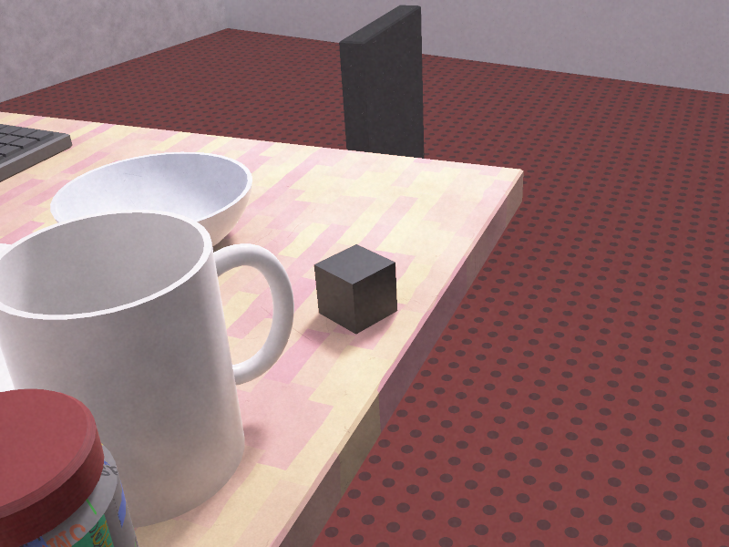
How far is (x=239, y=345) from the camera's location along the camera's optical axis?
1.478 feet

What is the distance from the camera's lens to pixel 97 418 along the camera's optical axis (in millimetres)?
310

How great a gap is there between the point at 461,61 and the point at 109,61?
1758mm

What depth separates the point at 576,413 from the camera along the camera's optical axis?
1641 millimetres

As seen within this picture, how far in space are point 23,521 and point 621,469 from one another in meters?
1.435

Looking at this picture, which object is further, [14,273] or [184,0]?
[184,0]

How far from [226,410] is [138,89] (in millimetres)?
3645

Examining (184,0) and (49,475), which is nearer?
(49,475)

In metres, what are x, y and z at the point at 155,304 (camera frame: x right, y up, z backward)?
(-0.076, -0.011, -0.297)

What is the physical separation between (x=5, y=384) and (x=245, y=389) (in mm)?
121

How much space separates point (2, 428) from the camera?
23.4 centimetres

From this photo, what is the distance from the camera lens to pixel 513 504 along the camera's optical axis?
4.725 ft

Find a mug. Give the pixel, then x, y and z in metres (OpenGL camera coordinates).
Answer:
[140,347], at (-0.082, -0.027, -0.301)

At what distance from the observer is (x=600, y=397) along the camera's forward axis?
5.505 ft

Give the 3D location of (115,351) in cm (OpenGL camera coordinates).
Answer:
(-9.1, -2.8, -29.7)

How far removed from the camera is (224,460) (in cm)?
35.4

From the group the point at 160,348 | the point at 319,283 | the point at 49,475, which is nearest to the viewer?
the point at 49,475

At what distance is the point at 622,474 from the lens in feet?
4.883
